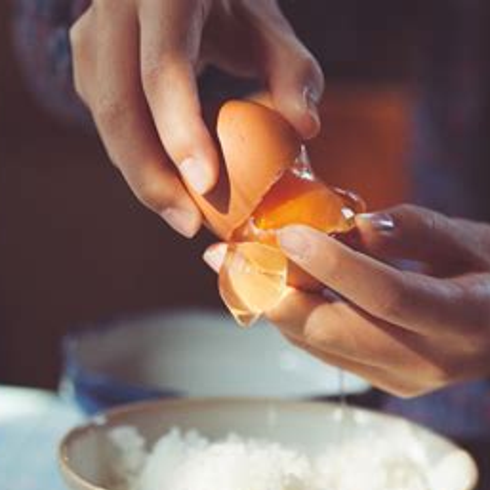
What's the z-distance of the cracked eggshell at x=246, y=163 from the camera (cm)? Number only.
53.4
What's the z-distance of the egg at x=265, y=206 from the camera (cm)? Number only.
54.2
What's the z-distance of the surface at x=401, y=361 from the camera (cm)? Number only.
58.5
What's the z-distance of the surface at x=317, y=332 from the camera (cm)? Number only.
55.9
What's the z-distance of the surface at x=353, y=340 from the camera (cm)? Number only.
56.4
What's the z-distance of the surface at x=174, y=77 from the camera (cm)? Number only.
54.5
